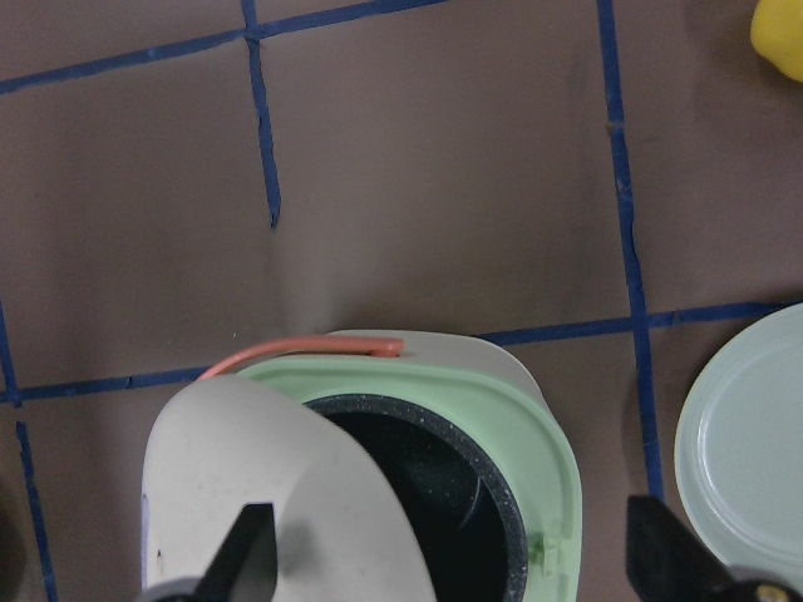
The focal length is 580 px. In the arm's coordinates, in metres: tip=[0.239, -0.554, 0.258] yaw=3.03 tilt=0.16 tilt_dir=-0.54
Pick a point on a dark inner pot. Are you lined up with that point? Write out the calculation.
Dark inner pot: pixel (414, 491)
Going straight down, the gripper lands at: (463, 437)
Gap right in the image ~ -0.039 m
Gap up in the image ~ -0.070 m
Image right, in the arm's axes = (cos(yaw), sin(yaw)) = (cos(3.03), sin(3.03)) = (-0.994, 0.111)
Image up, in the arm's axes = (-sin(yaw), cos(yaw)) = (-0.111, -0.994)
Move = gap right * image right + gap up * image up = -0.039 * (-0.994, 0.111) + (-0.070) * (-0.111, -0.994) = (0.047, 0.065) m
Target = tip + move = (0.239, -0.554) + (0.047, 0.065) = (0.286, -0.489) m
Length of the move = sqrt(0.047**2 + 0.065**2) = 0.080 m
Lined up (within 0.02 m)? 0.080 >= 0.02, so no
